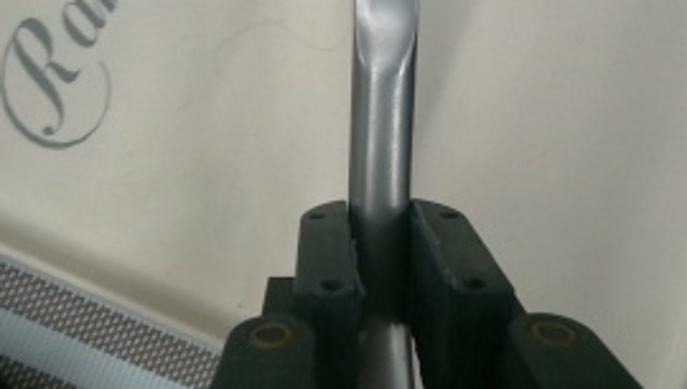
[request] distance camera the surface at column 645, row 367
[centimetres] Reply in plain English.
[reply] The surface at column 645, row 367 sits 17.2 cm from the camera.
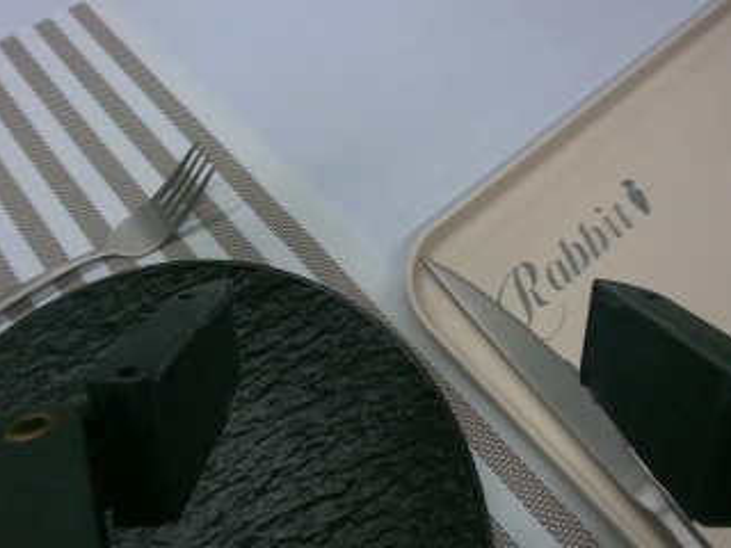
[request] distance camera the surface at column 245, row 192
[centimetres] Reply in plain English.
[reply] The surface at column 245, row 192 sits 24.7 cm from the camera.
